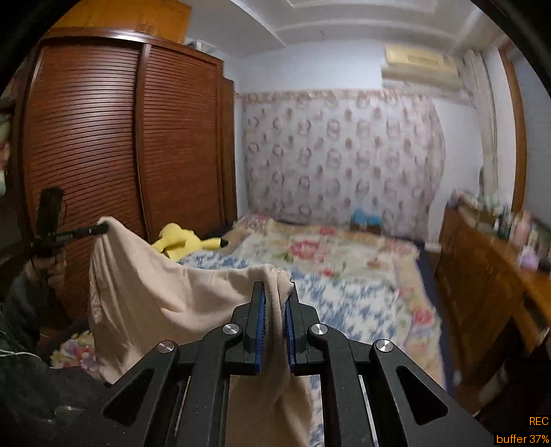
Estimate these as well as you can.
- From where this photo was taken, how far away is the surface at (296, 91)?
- 1.98 m
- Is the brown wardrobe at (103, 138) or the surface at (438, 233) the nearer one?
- the brown wardrobe at (103, 138)
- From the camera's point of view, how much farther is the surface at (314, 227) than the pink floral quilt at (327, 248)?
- 0.32 m
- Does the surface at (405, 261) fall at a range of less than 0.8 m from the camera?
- no
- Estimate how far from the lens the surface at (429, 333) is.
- 0.65 m
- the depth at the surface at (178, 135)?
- 1.19 m
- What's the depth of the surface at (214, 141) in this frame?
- 1.52 m
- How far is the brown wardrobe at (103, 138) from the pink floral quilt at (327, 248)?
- 1.52 m
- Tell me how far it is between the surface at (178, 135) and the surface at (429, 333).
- 1.75 m
